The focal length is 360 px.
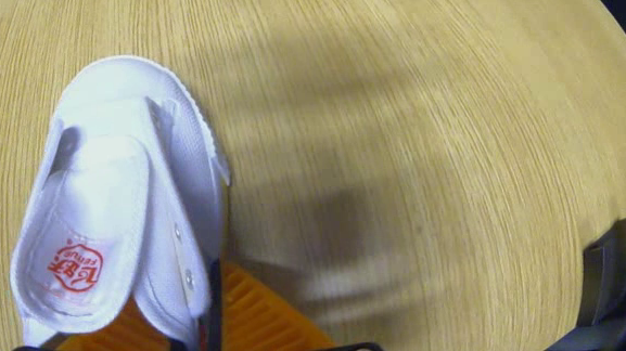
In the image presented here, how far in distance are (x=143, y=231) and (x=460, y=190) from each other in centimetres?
16.4

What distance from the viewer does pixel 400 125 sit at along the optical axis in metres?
0.20

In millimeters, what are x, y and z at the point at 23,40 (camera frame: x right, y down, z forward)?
(-236, -127, 203)

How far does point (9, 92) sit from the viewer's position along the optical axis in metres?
0.19

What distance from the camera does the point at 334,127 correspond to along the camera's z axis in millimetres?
199

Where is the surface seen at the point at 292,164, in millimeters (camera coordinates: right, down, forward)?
(-11, -7, 191)

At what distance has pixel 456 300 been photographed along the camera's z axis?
0.578 feet

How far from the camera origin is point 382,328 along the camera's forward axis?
0.560ft

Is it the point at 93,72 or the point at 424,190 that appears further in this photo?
the point at 424,190

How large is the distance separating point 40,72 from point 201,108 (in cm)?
14.0

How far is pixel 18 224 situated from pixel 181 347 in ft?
0.53

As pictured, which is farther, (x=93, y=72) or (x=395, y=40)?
(x=395, y=40)

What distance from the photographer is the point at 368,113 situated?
20.2cm

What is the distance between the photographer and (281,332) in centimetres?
10.2

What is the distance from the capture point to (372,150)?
196 mm

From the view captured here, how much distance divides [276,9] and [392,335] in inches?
9.55

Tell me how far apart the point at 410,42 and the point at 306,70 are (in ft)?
0.26

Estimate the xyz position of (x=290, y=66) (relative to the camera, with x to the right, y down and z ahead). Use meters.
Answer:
(-0.012, -0.075, 0.208)

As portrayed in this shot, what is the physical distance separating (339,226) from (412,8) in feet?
0.60

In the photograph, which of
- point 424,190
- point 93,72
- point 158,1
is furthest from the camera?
point 158,1

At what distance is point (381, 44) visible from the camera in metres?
0.22

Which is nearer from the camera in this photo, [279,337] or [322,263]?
[279,337]

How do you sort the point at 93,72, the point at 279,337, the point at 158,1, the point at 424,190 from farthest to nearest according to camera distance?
the point at 158,1
the point at 424,190
the point at 93,72
the point at 279,337
